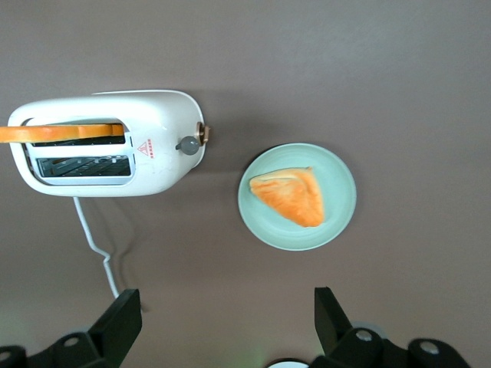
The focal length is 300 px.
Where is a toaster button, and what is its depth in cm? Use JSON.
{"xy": [188, 145], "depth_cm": 36.9}
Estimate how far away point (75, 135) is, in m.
0.320
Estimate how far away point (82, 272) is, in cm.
63.3
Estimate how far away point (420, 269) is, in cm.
55.4
